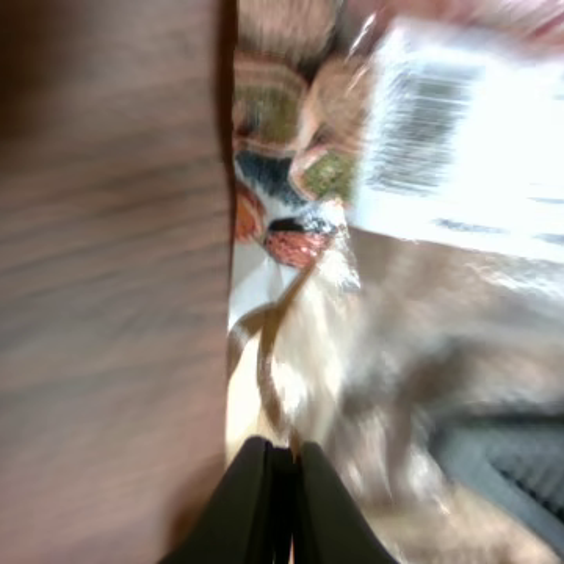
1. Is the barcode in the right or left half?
Right
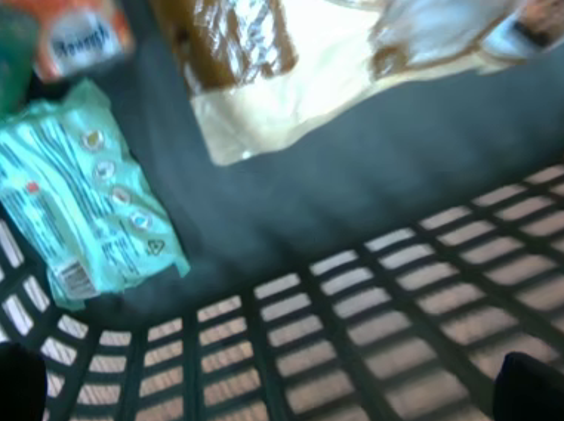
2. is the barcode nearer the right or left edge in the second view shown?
Left
